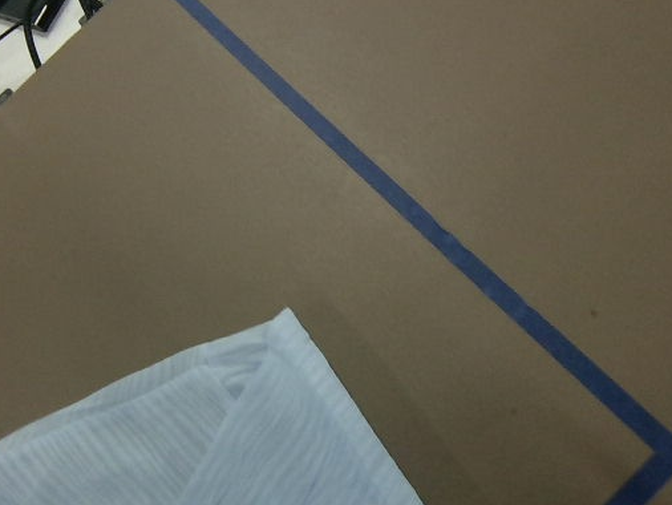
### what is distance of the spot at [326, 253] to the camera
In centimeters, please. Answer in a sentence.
I'd say 31.0 centimeters.

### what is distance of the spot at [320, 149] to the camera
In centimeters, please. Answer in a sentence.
I'd say 32.9 centimeters.

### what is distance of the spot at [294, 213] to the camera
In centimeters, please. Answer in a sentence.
I'd say 32.1 centimeters.

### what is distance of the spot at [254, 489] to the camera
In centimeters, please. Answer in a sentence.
I'd say 28.3 centimeters.

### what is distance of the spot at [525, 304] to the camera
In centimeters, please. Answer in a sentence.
I'd say 27.9 centimeters.

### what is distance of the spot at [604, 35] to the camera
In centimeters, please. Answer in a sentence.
I'd say 30.6 centimeters.

